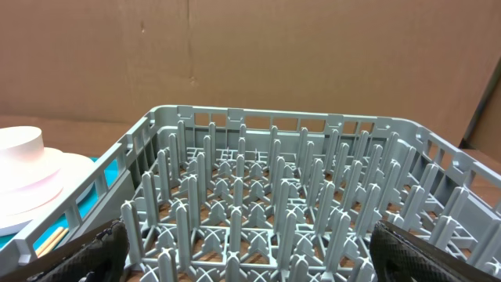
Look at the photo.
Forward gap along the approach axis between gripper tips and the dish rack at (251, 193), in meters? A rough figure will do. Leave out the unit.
0.24
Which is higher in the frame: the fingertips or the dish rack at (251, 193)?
the dish rack at (251, 193)
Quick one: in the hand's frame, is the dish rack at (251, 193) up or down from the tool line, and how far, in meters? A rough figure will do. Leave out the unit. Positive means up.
-0.16
